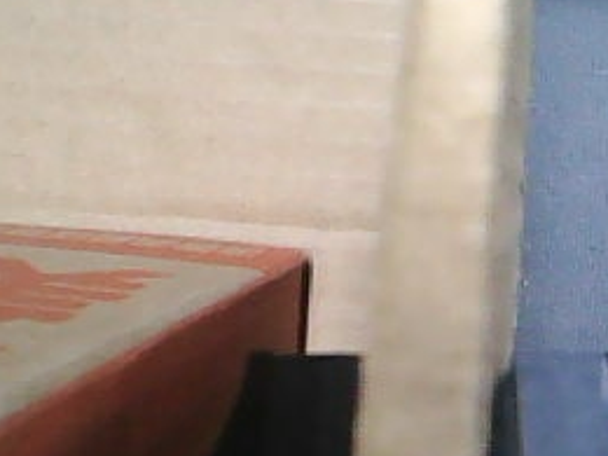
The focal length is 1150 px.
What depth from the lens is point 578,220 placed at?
615 mm

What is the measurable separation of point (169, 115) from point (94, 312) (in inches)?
4.03

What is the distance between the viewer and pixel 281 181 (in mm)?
267

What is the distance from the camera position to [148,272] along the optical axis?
8.50 inches

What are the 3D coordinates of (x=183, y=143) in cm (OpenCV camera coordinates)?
(-2.8, -2.0, 27.1)

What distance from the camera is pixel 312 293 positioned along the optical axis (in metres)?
0.263

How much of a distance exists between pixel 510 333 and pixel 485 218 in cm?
2.8

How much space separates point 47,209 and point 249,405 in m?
0.180

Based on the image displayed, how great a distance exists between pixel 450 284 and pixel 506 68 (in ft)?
0.049

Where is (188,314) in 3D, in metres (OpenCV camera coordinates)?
(-0.017, 0.013, 0.178)

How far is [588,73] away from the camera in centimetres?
65.0

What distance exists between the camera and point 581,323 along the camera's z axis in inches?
23.37

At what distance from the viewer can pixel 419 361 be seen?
0.249 ft

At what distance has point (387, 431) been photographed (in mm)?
77

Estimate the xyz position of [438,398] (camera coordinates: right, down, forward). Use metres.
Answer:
(0.009, 0.011, 0.076)

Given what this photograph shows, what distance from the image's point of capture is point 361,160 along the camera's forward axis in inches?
10.40

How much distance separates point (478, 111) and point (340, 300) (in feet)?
0.621
